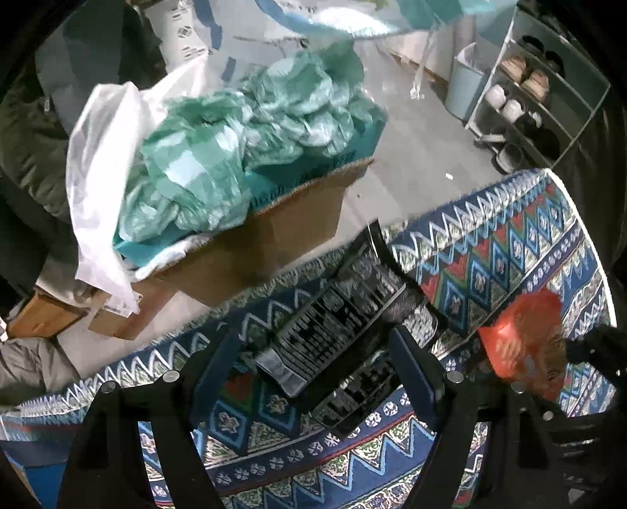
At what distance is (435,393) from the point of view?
64 millimetres

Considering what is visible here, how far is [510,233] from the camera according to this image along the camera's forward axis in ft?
0.557

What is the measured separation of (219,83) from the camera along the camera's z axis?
23.1 centimetres

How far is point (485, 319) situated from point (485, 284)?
0.029 meters

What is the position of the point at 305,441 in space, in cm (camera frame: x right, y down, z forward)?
(-0.5, 11.5, 12.5)

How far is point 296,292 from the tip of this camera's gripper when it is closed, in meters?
0.026

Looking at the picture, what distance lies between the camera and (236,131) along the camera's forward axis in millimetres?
164

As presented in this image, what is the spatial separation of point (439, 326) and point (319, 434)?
0.101 m

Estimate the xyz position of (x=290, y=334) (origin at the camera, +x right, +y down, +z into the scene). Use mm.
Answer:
(-11, 34, 112)

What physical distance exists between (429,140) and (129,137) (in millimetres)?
914

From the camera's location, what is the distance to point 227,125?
0.540 feet

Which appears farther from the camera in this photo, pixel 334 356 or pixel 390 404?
pixel 390 404

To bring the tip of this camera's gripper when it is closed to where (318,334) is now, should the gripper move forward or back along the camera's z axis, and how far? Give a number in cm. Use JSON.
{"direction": "back", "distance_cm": 1.8}

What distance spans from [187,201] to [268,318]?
0.093m

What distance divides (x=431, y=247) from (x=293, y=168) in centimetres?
14.7

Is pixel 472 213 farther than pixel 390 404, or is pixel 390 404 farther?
pixel 472 213

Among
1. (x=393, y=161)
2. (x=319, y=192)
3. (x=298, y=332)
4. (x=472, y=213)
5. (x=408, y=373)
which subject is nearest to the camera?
(x=408, y=373)

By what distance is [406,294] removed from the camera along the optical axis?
0.117m

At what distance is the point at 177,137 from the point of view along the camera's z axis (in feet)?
0.507

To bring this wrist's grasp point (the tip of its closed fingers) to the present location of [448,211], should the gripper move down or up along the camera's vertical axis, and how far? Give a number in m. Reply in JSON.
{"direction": "up", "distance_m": 0.076}

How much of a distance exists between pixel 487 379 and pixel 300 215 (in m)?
0.283

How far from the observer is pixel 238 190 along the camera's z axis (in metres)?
0.151

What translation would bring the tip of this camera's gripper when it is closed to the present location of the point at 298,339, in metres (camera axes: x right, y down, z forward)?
(-0.006, 0.002, -0.019)

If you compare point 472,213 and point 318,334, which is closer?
point 318,334

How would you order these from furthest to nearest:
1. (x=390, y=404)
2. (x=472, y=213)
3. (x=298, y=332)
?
(x=472, y=213) → (x=390, y=404) → (x=298, y=332)

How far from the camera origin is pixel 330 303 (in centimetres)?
11.3

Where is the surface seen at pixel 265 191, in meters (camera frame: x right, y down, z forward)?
(-0.047, -0.073, 0.232)
